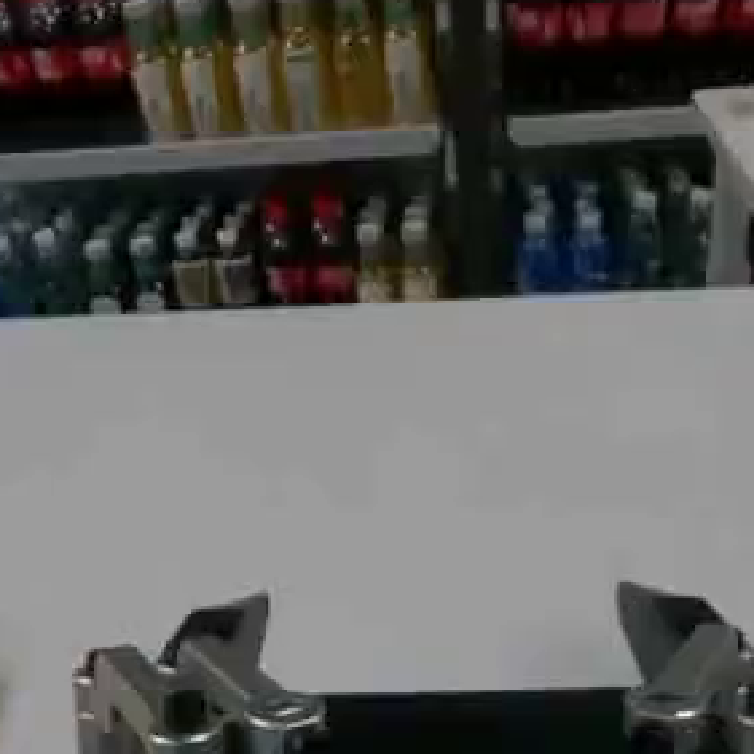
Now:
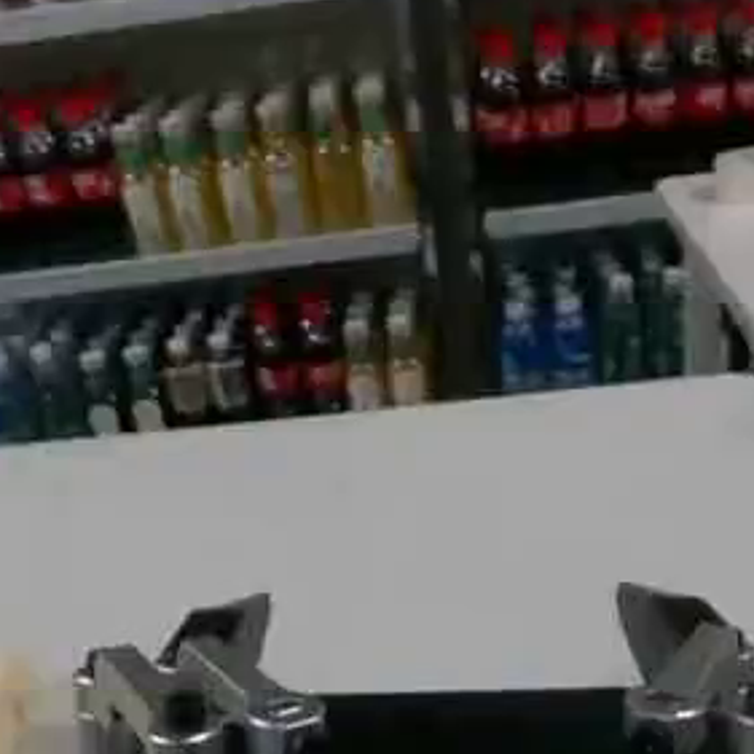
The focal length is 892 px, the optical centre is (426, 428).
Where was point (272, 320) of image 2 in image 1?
[283, 219]
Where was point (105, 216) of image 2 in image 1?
[114, 96]
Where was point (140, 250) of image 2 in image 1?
[150, 136]
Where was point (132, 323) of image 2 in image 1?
[139, 214]
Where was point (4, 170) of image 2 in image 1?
[8, 40]
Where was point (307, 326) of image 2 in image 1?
[319, 227]
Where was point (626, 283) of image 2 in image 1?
[651, 201]
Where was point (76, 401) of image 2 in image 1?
[78, 290]
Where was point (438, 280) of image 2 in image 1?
[458, 185]
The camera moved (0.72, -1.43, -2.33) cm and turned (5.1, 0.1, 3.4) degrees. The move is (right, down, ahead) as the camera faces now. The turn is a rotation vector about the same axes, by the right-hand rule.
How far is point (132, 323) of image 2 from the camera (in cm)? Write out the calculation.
Match in image 1: (139, 214)
Lens distortion: small
Without the rotation = (139, 214) rotated by (-5.1, -0.1, -3.4) degrees = (132, 313)
Parallax in y = 313 - 323 = -10 px
Pixels from centre = 313 - 428 = -115 px
Depth = (focal length * move down - pixels from centre * move ahead) / parallax = (892 * (-1.43) - (-115) * (-2.33)) / (-10) = (-1275.56 - 267.95) / (-10) = -1543.51 / (-10) = 154.4 cm
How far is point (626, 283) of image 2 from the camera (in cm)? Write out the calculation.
Match in image 1: (651, 201)
Lens distortion: small
Without the rotation = (651, 201) rotated by (-5.1, -0.1, -3.4) degrees = (634, 271)
Parallax in y = 271 - 283 = -12 px
Pixels from centre = 271 - 428 = -157 px
Depth = (focal length * move down - pixels from centre * move ahead) / parallax = (892 * (-1.43) - (-157) * (-2.33)) / (-12) = (-1275.56 - 365.81) / (-12) = -1641.37 / (-12) = 136.8 cm
